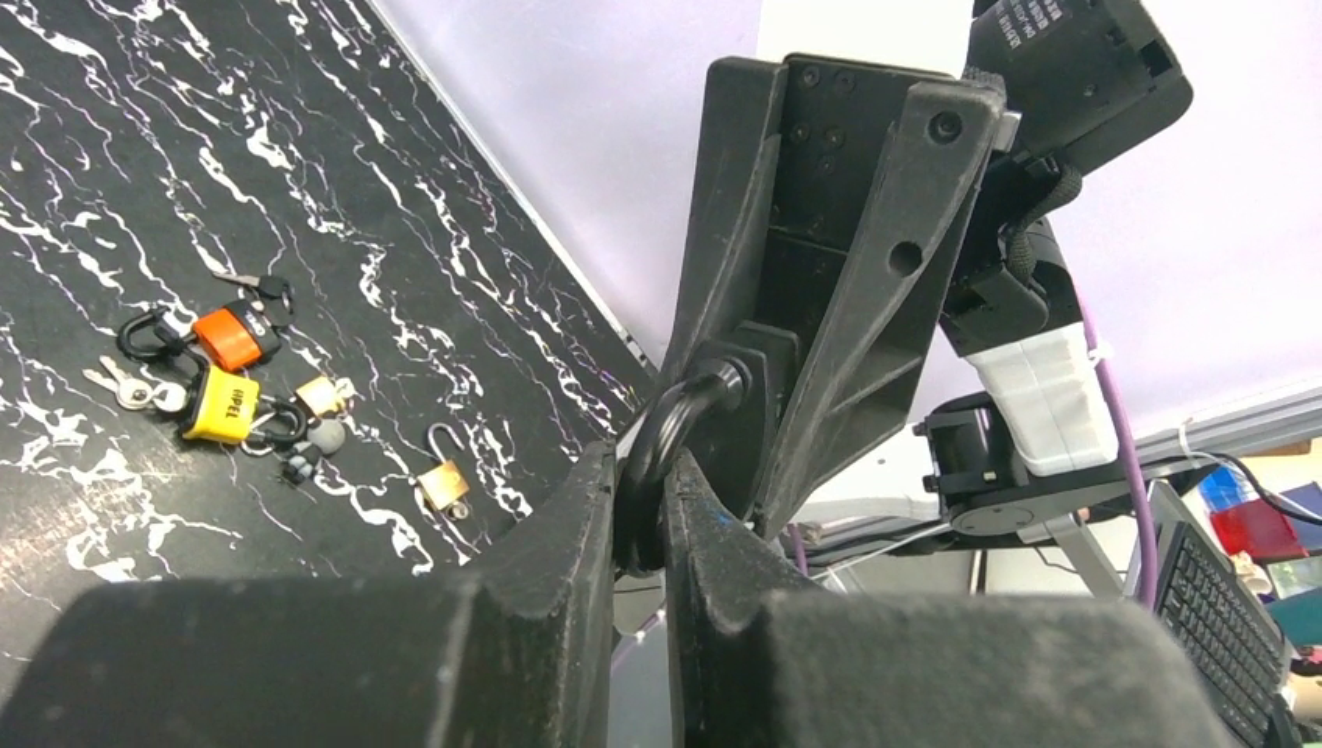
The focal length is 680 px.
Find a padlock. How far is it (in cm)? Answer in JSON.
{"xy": [236, 334], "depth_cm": 48.4}
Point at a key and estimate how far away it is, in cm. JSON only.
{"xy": [130, 390], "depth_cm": 44.1}
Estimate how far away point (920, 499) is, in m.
0.487
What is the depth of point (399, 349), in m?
0.601
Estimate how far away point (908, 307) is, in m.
0.191
